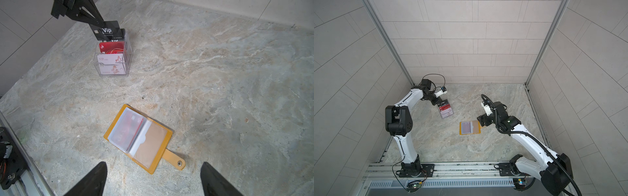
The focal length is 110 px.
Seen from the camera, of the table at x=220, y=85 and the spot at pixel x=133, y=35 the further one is the spot at pixel x=133, y=35.
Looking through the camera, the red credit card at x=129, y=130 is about 0.289 metres away.
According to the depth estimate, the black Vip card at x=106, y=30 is 0.333 metres from the camera.
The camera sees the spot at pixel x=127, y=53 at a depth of 0.356 metres.
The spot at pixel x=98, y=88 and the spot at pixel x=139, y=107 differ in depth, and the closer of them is the spot at pixel x=139, y=107.
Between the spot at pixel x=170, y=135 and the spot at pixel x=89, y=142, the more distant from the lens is the spot at pixel x=89, y=142.
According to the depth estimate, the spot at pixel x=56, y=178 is 0.296 metres from the camera.
